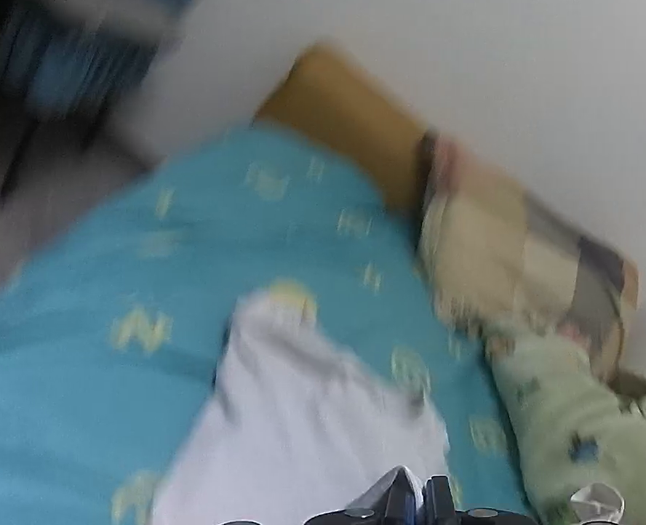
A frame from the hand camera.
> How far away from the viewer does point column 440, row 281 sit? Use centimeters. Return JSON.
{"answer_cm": 102.4}
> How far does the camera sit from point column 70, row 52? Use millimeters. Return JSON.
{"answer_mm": 864}
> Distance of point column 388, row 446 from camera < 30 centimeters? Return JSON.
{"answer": false}
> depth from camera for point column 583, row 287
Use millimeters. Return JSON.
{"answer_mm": 1165}
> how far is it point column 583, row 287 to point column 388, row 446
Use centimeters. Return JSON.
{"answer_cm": 85.9}
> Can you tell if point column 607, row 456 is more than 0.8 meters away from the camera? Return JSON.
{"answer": false}
